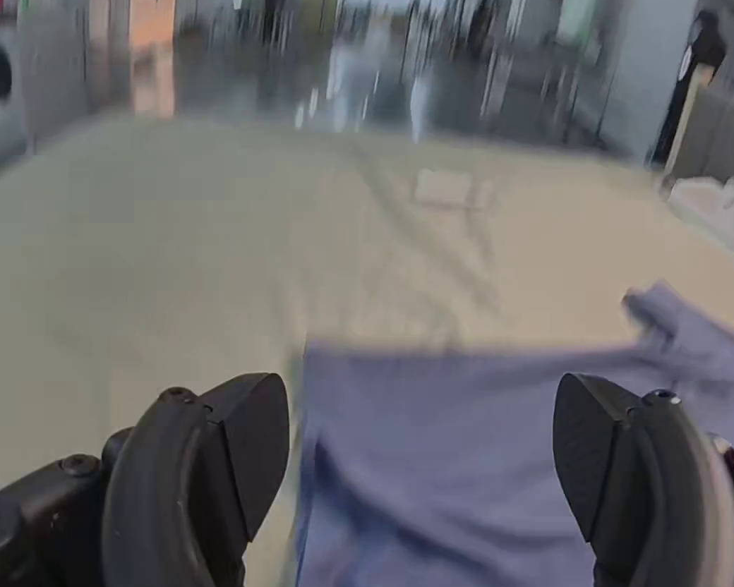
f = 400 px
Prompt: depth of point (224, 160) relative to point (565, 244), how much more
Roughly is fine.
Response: 15 centimeters.

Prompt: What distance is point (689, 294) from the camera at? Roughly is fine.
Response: 55 centimeters.

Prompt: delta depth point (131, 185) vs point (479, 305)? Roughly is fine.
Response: 18 centimeters.

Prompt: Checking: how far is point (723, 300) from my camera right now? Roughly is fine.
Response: 54 centimeters.

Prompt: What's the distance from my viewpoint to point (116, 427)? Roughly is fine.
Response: 33 centimeters.

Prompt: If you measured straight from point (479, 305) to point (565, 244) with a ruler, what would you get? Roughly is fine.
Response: 27 centimeters.

